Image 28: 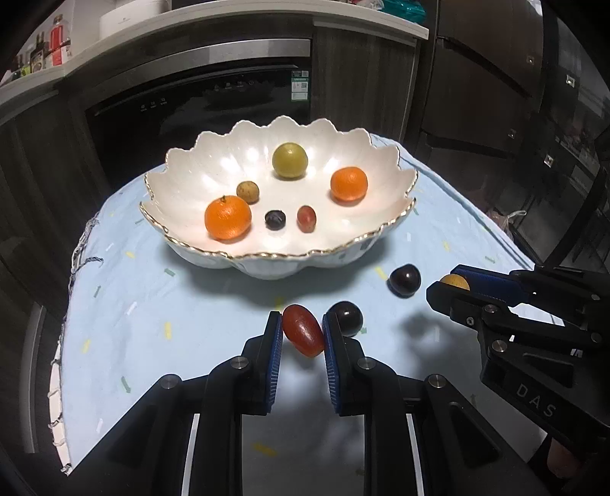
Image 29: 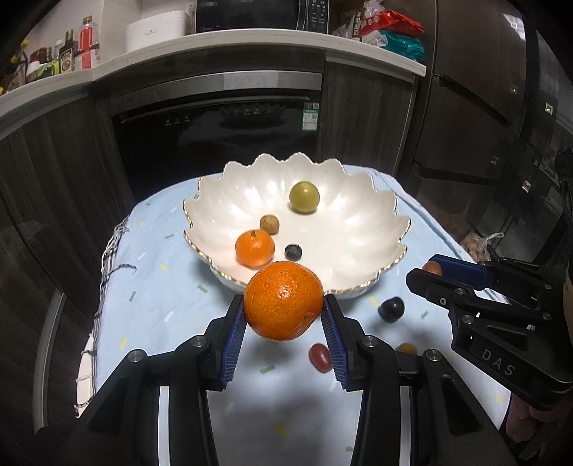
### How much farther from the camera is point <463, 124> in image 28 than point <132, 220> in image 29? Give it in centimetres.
20.9

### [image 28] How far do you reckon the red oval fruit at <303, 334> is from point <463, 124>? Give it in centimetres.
81.1

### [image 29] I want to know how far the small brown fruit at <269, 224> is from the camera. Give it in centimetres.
28.9

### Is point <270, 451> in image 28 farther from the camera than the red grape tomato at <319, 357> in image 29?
no

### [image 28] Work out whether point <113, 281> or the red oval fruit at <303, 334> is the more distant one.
point <113, 281>

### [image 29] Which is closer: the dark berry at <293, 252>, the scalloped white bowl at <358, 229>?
dark berry

